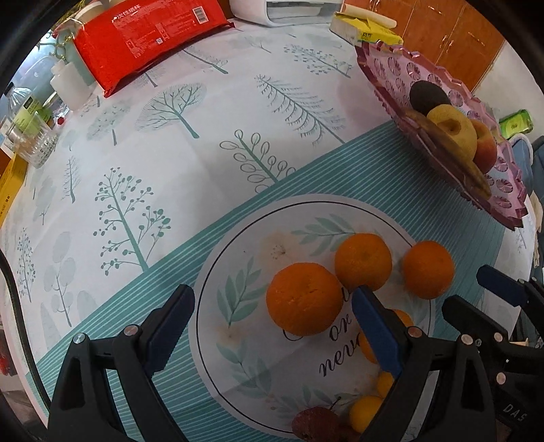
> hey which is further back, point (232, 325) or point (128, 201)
Point (128, 201)
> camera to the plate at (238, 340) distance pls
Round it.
Approx. 0.13 meters
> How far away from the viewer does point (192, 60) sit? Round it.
Approx. 0.24 meters
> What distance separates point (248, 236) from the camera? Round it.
Approx. 0.15 meters
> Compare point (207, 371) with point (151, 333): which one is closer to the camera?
Point (151, 333)
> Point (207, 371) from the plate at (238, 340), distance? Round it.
Approx. 0.04 meters
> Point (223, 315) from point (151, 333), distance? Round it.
Approx. 0.07 meters
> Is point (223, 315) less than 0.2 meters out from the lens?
Yep
